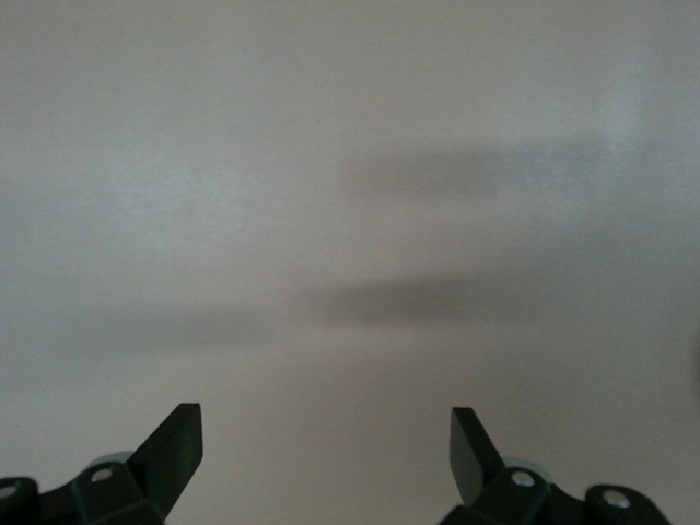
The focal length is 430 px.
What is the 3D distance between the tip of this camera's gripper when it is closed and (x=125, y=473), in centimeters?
7.6

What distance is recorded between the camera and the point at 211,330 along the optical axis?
0.306 m

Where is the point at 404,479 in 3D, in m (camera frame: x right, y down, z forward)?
(0.040, 0.166, 0.329)

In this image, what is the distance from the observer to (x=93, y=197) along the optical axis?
28.8 centimetres

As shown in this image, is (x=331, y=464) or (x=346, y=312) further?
(x=331, y=464)

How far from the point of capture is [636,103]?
285 millimetres

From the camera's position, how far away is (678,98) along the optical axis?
285 millimetres

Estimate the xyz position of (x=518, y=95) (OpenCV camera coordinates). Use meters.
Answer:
(0.111, -0.115, 0.283)

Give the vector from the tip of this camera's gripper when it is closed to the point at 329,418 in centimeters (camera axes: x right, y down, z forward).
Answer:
(-0.7, 5.2, 15.5)

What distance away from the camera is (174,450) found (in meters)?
0.127

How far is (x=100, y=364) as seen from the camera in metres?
0.308

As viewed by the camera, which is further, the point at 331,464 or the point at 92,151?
the point at 331,464

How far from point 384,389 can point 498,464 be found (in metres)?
0.204

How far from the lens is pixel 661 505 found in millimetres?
338

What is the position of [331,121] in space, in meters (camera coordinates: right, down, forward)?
(-0.014, -0.097, 0.283)

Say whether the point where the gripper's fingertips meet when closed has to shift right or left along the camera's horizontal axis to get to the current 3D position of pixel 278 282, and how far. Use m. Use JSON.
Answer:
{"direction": "left", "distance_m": 0.043}

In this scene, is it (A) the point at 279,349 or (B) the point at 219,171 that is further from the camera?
(A) the point at 279,349

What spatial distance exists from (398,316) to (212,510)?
0.213m

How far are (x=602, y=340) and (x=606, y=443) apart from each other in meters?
0.085

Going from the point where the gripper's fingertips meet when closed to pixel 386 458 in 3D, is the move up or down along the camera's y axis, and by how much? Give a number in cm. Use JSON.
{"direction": "down", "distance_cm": 8.6}

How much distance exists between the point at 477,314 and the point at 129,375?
25.9 centimetres

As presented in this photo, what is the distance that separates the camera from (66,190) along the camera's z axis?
0.940 feet

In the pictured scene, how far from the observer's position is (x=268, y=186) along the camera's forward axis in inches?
11.39

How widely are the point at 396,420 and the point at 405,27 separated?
27.6cm
